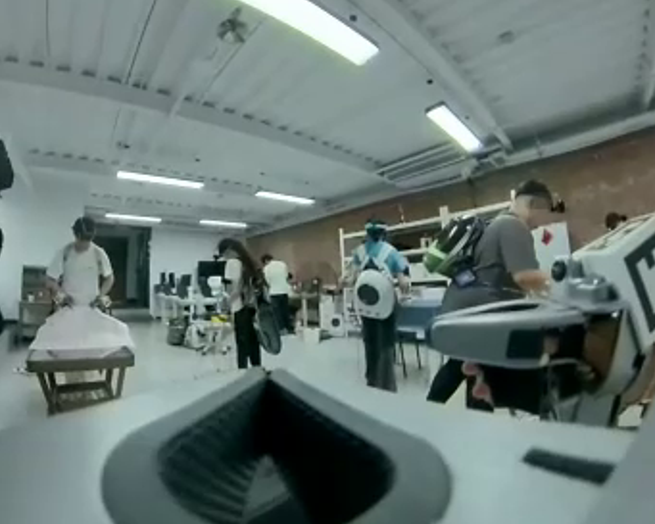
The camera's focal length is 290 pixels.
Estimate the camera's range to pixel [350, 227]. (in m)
4.782 m
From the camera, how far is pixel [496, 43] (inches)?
76.9 in
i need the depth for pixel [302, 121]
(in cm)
308.5 cm
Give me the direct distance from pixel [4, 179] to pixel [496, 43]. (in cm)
367.6 cm
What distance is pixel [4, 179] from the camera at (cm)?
92.9 cm
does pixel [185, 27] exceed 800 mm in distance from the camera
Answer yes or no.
yes
